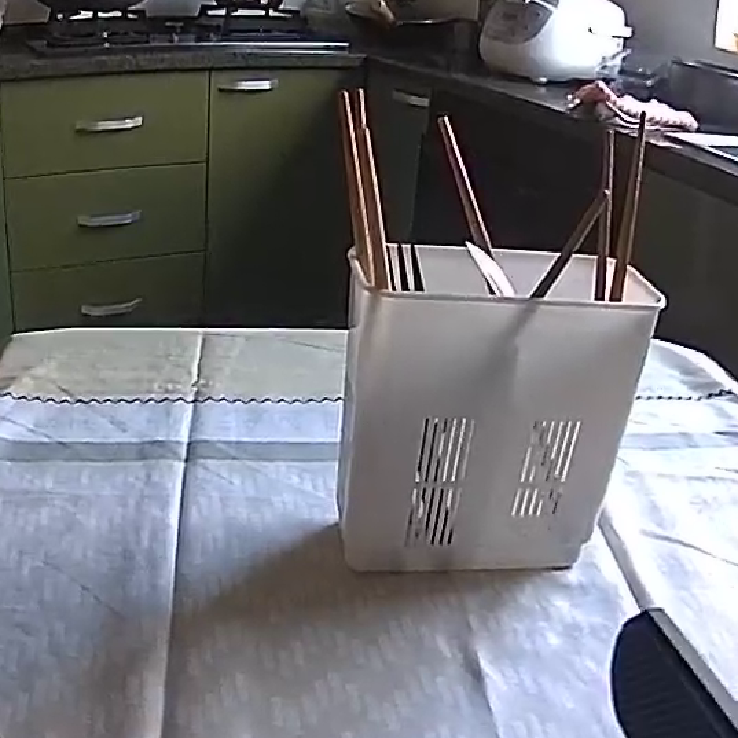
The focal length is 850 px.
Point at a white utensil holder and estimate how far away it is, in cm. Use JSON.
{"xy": [487, 412], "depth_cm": 38.0}
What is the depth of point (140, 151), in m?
1.837
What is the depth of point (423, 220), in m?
1.830
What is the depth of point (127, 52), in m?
1.757
